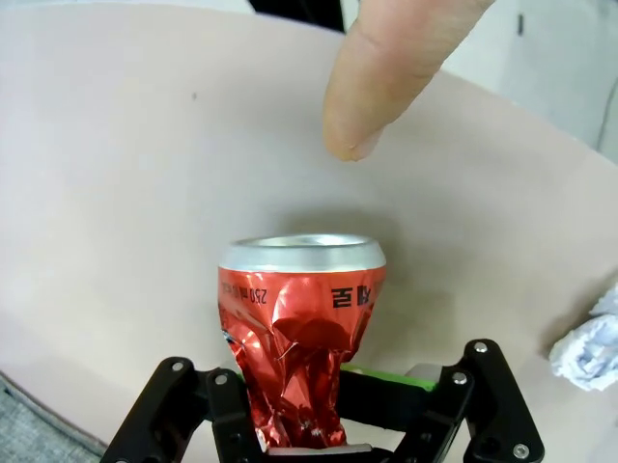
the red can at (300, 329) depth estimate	4 inches
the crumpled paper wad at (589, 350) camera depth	5 inches
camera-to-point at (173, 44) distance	6 inches
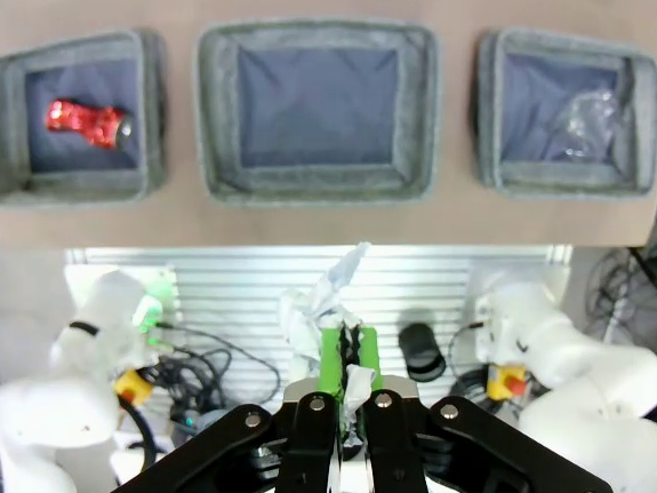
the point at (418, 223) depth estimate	24 inches
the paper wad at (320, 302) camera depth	6 inches
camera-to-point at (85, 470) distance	78 inches
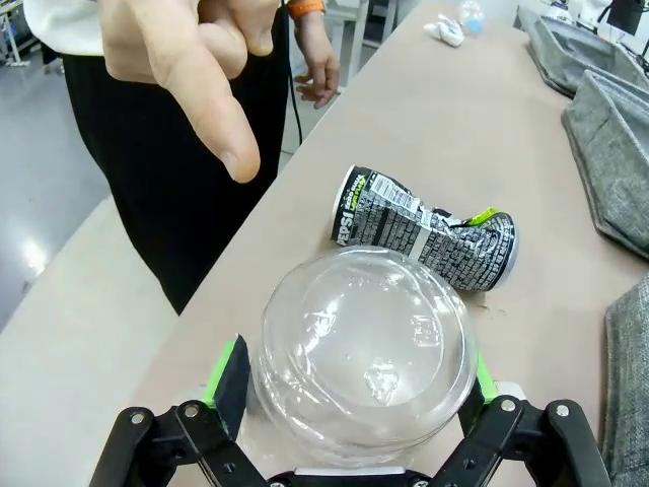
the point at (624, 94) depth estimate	15 inches
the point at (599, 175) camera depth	12 inches
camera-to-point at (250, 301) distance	8 inches
